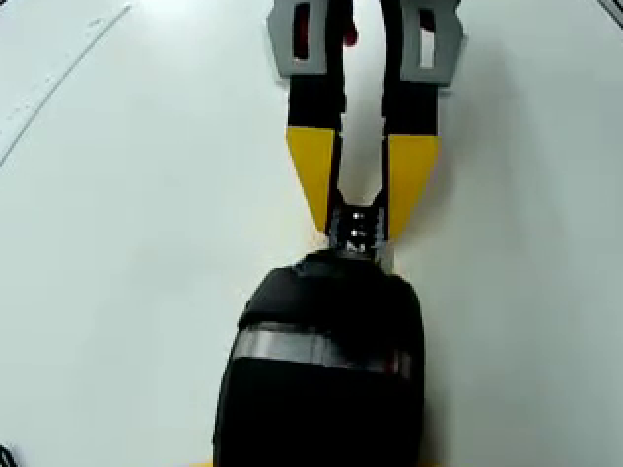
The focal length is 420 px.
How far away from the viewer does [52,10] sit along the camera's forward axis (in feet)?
1.695

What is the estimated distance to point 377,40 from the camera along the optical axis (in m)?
0.298

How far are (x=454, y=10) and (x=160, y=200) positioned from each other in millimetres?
177

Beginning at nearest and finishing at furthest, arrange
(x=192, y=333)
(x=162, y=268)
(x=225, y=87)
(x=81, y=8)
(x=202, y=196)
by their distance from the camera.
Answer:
(x=192, y=333) < (x=162, y=268) < (x=202, y=196) < (x=225, y=87) < (x=81, y=8)

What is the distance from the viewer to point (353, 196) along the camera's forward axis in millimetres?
209

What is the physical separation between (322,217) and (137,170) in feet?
0.434

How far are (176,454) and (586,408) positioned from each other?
17.2 cm

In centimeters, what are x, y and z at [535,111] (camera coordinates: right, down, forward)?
(14.6, -8.5, 23.9)

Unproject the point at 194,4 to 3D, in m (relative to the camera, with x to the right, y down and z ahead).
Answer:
(-0.127, -0.249, 0.389)

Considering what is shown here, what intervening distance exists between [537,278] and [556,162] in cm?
8.5

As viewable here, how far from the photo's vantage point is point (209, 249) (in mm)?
200

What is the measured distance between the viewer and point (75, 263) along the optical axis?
0.205 metres

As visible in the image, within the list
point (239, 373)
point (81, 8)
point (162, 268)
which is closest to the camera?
point (239, 373)

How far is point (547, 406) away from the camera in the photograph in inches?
5.47

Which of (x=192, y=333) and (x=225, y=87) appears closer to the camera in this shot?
(x=192, y=333)

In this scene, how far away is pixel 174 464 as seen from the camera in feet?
0.466

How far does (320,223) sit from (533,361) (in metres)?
0.110

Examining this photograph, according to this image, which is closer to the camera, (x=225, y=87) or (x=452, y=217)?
(x=452, y=217)

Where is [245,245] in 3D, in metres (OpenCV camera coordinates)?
(-0.032, 0.005, 0.199)

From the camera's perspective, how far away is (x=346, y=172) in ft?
0.718

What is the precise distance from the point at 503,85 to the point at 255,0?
0.256 m

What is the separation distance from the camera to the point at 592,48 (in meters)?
0.292

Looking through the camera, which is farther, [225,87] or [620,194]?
[225,87]
